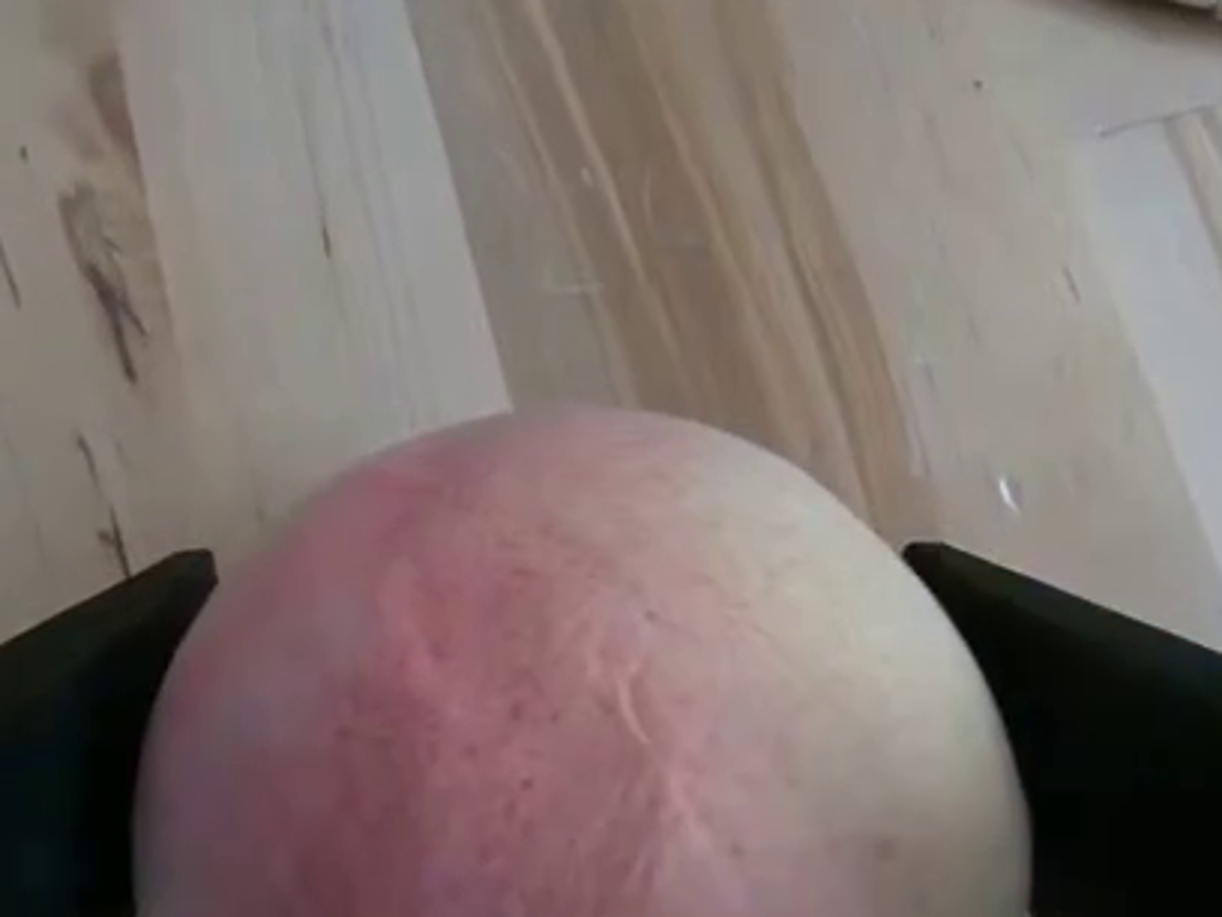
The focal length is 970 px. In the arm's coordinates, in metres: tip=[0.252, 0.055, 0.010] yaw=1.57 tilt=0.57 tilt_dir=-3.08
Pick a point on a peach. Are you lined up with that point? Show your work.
Peach: pixel (582, 690)
Where the gripper would land: (574, 583)
Offset right in the image ≈ -0.002 m
Offset up in the image ≈ -0.009 m
Image right, in the arm's axes = (cos(yaw), sin(yaw)) = (cos(1.57), sin(1.57)) = (0.001, 1.000)
Image up, in the arm's axes = (-sin(yaw), cos(yaw)) = (-1.000, 0.001)
Move = offset right × image right + offset up × image up = -0.002 × (0.001, 1.000) + (-0.009) × (-1.000, 0.001) = (0.009, -0.002) m
New position = tip + move = (0.252, 0.055) + (0.009, -0.002) = (0.261, 0.053) m
Length of the move = √(0.009² + (-0.002)²) = 0.009 m
Lined up (within 0.02 m)? 0.009 < 0.02, so yes
